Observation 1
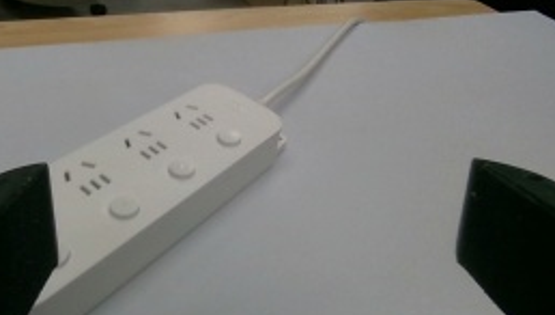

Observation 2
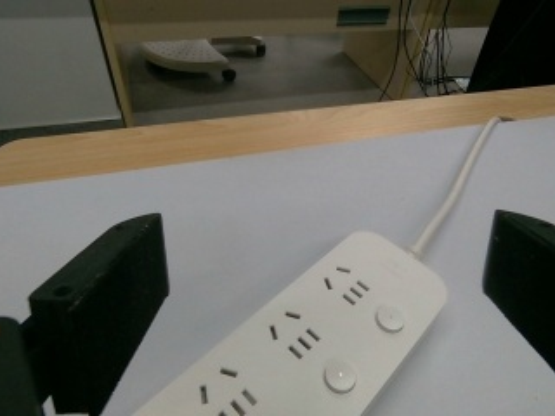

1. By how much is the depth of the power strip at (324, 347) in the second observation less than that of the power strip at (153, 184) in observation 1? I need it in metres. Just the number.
0.059
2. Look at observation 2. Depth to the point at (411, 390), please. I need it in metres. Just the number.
0.198
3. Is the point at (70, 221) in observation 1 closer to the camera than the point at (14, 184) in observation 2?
yes
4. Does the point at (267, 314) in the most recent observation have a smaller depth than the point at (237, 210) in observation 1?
yes
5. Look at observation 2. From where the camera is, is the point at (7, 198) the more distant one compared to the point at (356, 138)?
no
